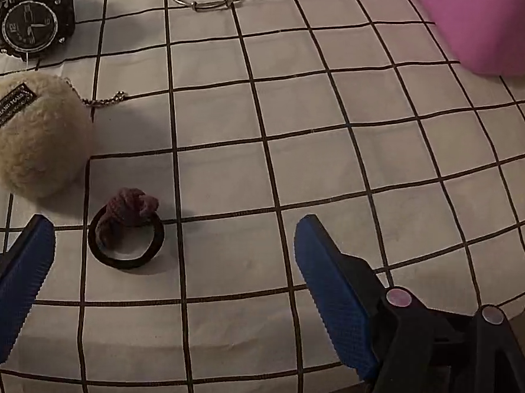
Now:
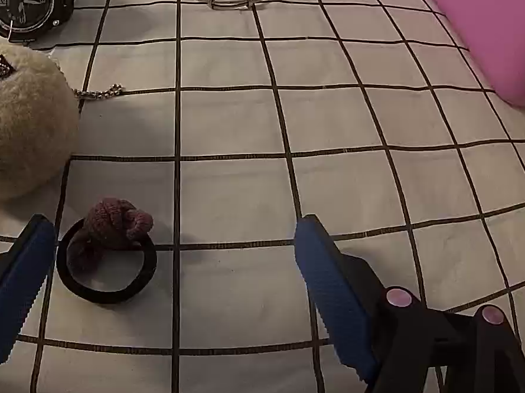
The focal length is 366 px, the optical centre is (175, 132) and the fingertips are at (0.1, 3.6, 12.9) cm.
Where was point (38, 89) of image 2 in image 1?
[58, 109]
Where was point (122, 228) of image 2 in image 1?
[136, 210]
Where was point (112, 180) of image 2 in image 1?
[124, 172]
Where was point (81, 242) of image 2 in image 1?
[106, 223]
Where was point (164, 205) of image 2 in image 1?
[167, 188]
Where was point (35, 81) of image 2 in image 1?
[55, 103]
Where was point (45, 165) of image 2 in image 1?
[70, 167]
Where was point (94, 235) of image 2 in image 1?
[115, 217]
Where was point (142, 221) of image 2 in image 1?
[149, 204]
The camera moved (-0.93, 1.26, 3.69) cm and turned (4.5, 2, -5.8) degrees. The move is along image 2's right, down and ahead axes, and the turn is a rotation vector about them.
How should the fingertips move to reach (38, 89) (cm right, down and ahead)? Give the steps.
Match in image 1: (58, 109)
Lens distortion: small
With the camera's turn undone = (58, 109) rotated by (-4.5, -2, 5.8) degrees = (46, 125)
Shift in y = 125 - 89 = 36 px
Pixels from centre = 125 - 132 = -7 px
Depth = (focal length * move down - pixels from centre * move ahead) / shift = (366 * 1.26 - (-7) * 3.69) / 36 = (461.16 - (-25.83)) / 36 = 486.99 / 36 = 13.5 cm
Right of the camera: about -5.3 cm
Down from the camera: about -1.7 cm
From the fingertips = (right, down, depth) - fingertips = (-5.3, -1.7, 13.5) - (0.1, 3.6, 12.9) = (-5.4, -5.3, 0.6) cm
Between the fingers? no
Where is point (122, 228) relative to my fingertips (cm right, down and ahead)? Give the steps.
Match in image 1: (136, 210)
Lens distortion: too large to triangulate
Estimated depth: about 12.1 cm
Right of the camera = (x - centre x) * depth / focal length = (122 - 175) * 12.1 / 366 = -1.8 cm
Down from the camera = (y - centre y) * depth / focal length = (228 - 132) * 12.1 / 366 = 3.2 cm
From the fingertips = (right, down, depth) - fingertips = (-1.8, 3.2, 12.1) - (0.1, 3.6, 12.9) = (-1.9, -0.4, -0.8) cm
Between the fingers? yes
